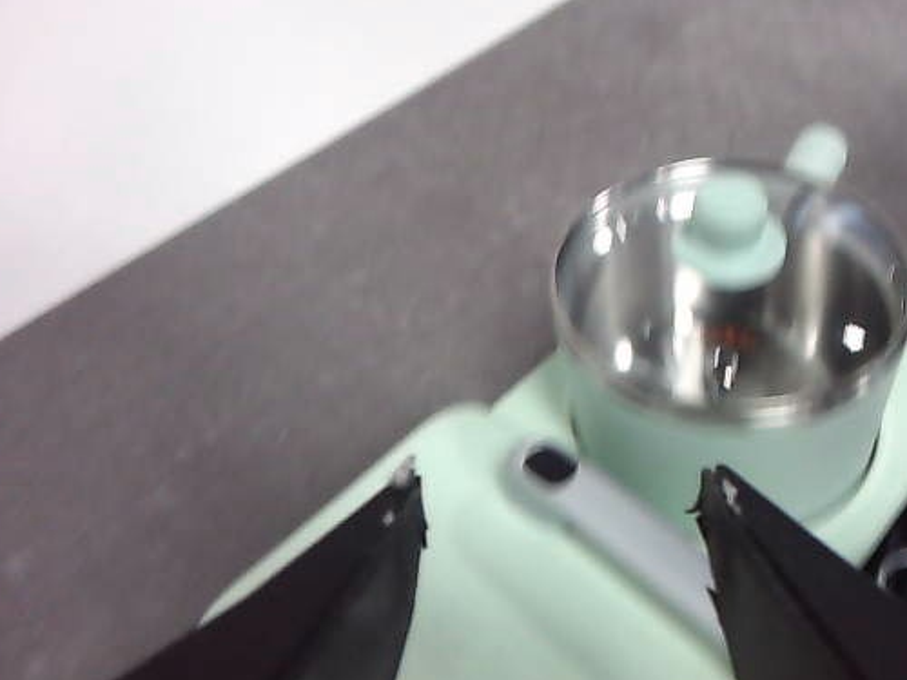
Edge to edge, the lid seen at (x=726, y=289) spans 6.1 inches.
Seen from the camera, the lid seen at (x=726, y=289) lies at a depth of 14.0 inches.
